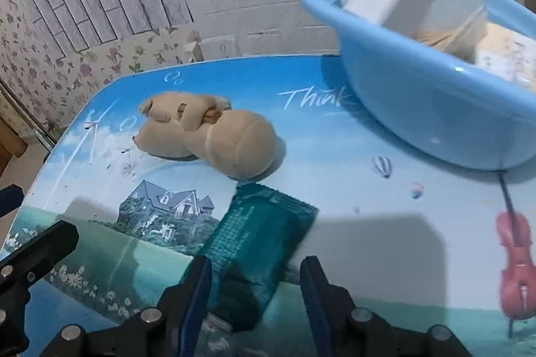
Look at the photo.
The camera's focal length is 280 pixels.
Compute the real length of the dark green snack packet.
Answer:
7.5 centimeters
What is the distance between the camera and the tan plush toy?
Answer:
15.4 centimeters
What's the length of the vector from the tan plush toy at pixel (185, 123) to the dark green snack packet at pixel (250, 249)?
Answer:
8.0 centimeters
